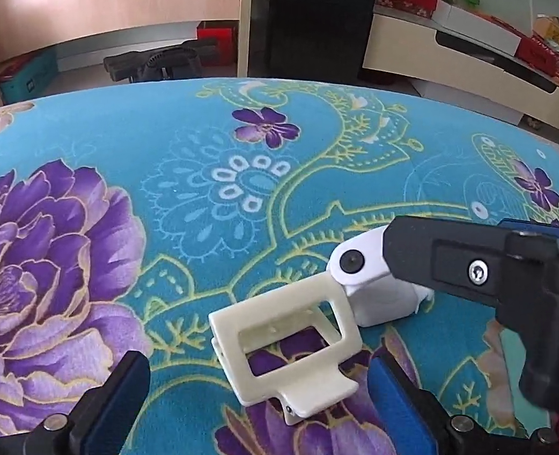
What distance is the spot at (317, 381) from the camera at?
10.4 cm
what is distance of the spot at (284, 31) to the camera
96.8 cm
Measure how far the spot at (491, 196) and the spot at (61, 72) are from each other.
171.5 cm
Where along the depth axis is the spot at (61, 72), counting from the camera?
120.6 cm
